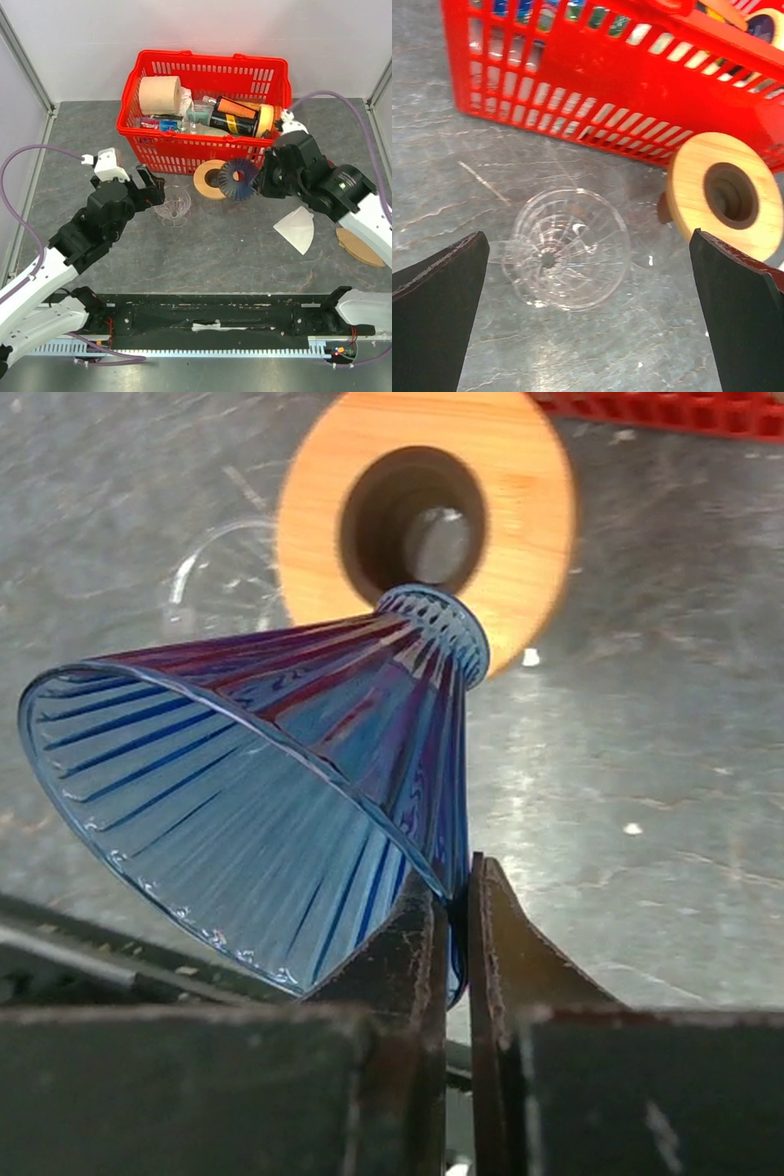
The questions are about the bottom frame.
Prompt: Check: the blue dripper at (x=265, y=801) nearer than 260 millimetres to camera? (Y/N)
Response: Y.

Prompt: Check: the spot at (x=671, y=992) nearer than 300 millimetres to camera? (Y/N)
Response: N.

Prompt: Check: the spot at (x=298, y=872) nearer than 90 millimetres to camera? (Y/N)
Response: N.

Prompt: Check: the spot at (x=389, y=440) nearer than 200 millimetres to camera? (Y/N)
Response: N.

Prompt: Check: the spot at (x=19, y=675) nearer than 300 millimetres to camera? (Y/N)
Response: N.

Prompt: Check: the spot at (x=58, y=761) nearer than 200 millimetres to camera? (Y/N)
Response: Y.

